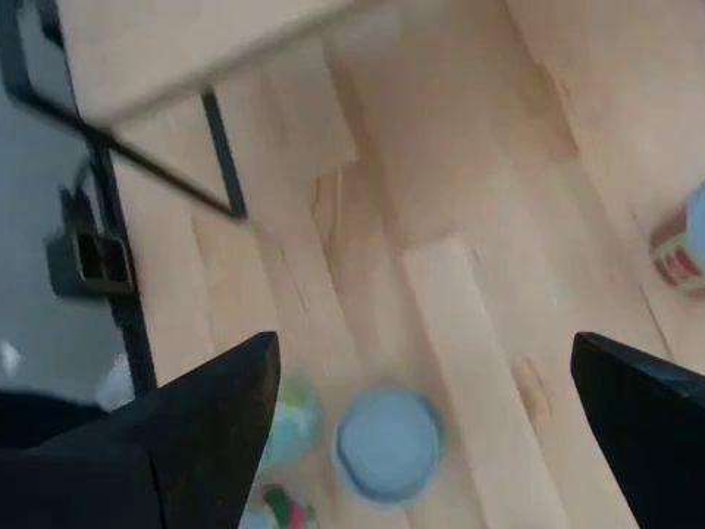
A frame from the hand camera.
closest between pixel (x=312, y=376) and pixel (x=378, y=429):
Pixel (x=378, y=429)
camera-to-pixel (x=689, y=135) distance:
28.2 cm
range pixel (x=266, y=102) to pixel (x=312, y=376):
21.1 cm
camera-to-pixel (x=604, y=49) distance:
30.8 cm
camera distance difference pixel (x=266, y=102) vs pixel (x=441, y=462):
8.7 cm
